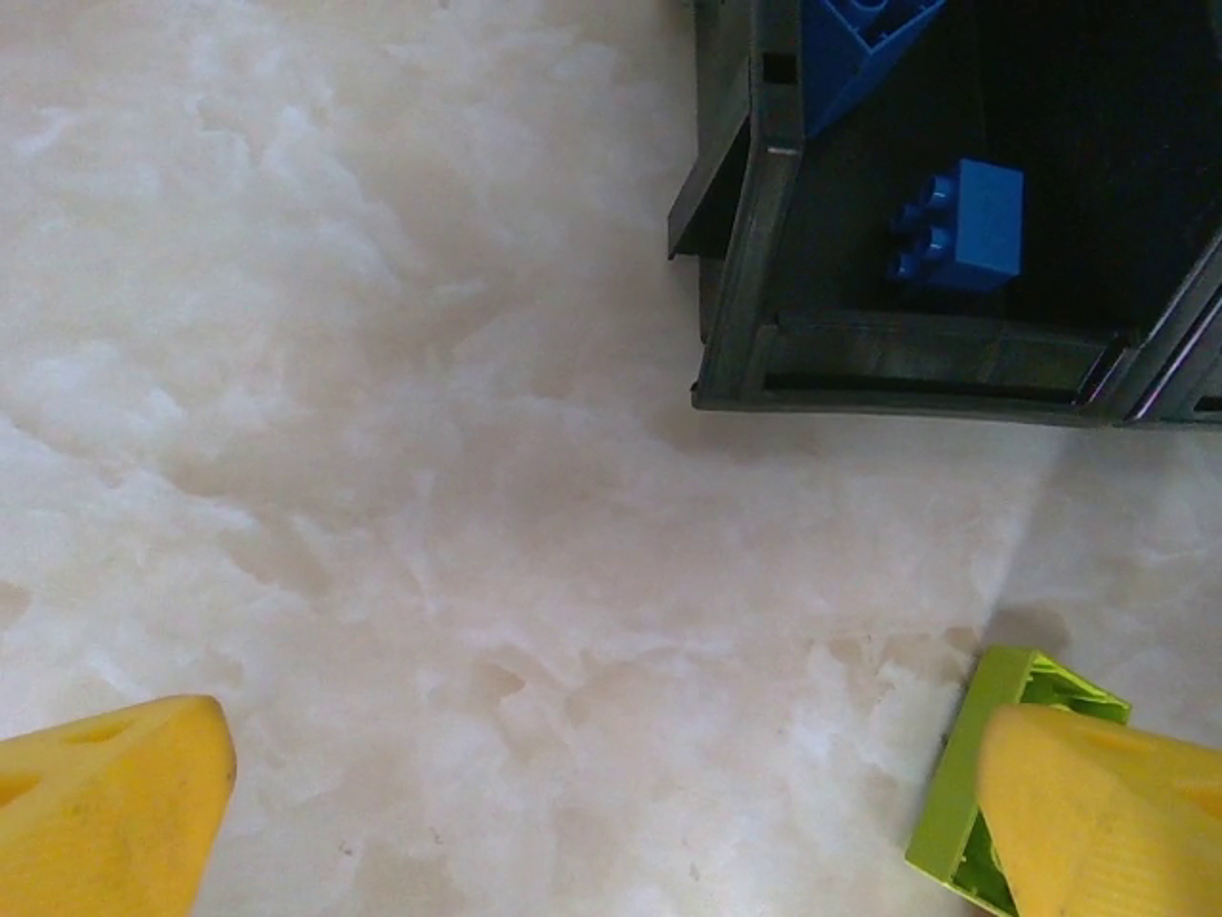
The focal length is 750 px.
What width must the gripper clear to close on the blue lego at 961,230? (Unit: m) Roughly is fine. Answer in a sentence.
From the image, the width of the blue lego at 961,230 is estimated at 0.03 m.

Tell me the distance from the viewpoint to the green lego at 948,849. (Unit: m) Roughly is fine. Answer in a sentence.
The image puts the green lego at 948,849 at a depth of 0.19 m.

